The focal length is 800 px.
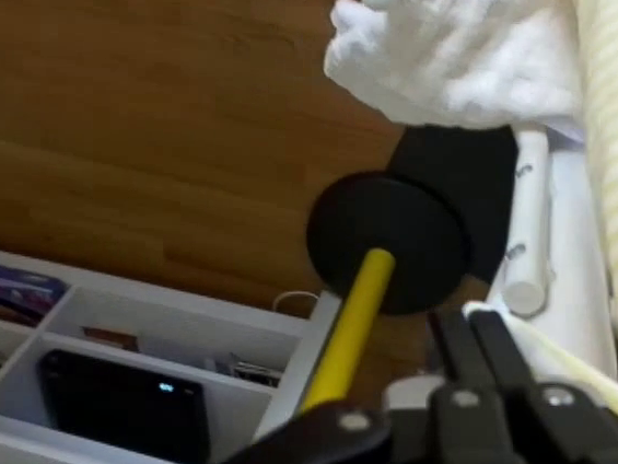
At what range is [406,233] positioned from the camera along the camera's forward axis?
1631 mm

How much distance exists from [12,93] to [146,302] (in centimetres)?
53.4

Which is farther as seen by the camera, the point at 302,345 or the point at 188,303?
the point at 188,303

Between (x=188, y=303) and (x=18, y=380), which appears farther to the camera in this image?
(x=188, y=303)

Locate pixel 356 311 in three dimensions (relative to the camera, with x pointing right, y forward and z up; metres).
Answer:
(0.085, 1.437, -0.144)

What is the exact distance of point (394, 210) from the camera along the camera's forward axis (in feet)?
5.279

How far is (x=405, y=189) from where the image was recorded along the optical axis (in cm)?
157.9

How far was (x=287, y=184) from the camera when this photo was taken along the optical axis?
1.705 metres

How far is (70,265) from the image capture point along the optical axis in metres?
2.011

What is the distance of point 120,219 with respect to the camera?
1883 mm

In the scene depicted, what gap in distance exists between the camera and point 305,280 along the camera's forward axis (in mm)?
1834

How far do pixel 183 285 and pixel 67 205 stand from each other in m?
0.328

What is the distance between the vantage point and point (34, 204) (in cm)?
192.9

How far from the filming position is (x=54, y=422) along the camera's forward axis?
1.665 metres

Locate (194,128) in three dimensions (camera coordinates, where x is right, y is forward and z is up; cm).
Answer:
(-23.9, 169.1, 21.5)

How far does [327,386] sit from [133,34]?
2.650 feet

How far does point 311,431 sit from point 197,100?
1.577 m

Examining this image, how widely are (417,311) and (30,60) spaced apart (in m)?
0.978

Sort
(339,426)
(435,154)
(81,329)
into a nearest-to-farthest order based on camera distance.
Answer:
(339,426) < (435,154) < (81,329)

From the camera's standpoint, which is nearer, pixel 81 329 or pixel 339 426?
pixel 339 426

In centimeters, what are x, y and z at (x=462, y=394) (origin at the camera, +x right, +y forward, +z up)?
(2.4, 12.6, -2.6)

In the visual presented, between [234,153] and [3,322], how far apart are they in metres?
0.618

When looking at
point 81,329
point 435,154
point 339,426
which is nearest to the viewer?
point 339,426
